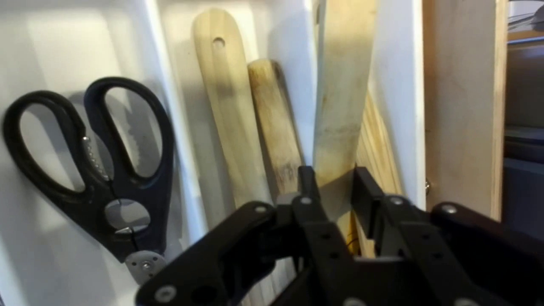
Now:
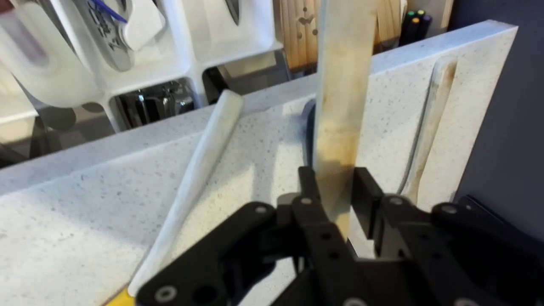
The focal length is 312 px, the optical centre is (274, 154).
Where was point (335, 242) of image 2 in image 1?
on the gripper
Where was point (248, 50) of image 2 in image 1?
out of view
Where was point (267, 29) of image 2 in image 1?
out of view
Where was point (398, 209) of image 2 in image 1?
on the gripper
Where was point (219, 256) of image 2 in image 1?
on the gripper
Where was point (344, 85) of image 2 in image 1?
moved
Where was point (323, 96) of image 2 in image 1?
moved
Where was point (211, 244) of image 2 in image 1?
on the gripper
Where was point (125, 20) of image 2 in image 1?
out of view
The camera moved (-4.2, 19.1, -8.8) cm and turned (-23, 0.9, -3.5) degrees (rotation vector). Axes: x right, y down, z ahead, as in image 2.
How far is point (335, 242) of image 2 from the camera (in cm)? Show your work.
In image 1: it moves with the camera, so can't triangulate
Depth by eye ≈ 9.4 cm
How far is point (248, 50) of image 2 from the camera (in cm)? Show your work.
In image 1: out of view, so can't triangulate
Depth by eye ≈ 36.5 cm
